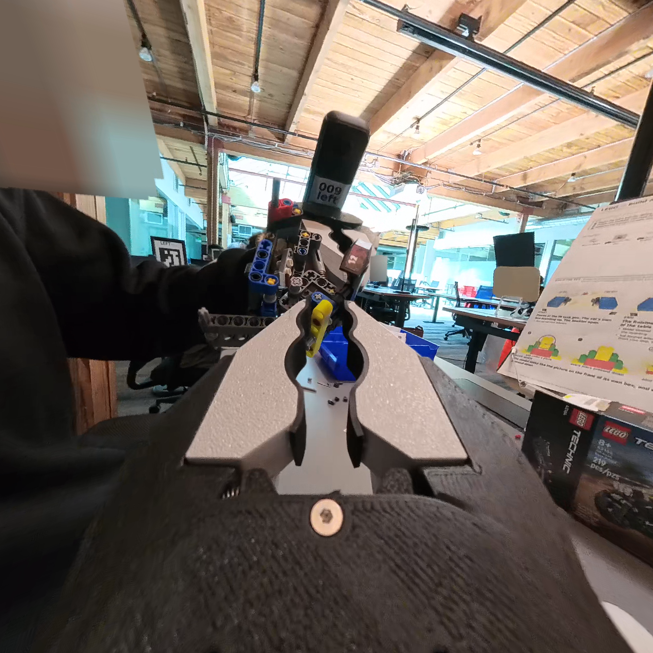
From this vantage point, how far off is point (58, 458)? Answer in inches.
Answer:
Roughly 9.6 inches.
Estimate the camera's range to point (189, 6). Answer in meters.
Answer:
Roughly 2.451 meters.
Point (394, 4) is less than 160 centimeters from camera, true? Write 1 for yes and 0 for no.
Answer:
0
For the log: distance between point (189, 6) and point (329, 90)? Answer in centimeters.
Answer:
Roughly 191.0 centimeters.
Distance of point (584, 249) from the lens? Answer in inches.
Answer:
Roughly 21.9 inches.
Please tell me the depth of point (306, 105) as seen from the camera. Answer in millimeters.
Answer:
Roughly 4160 millimeters.
